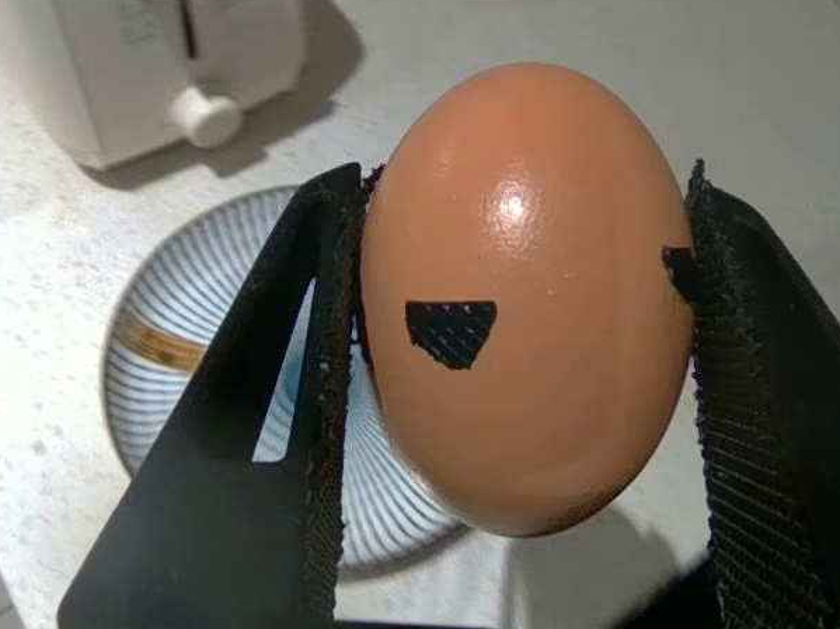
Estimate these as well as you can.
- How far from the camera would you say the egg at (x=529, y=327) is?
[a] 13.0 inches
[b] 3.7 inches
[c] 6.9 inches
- b
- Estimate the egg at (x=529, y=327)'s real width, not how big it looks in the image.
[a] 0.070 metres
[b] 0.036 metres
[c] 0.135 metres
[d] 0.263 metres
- b
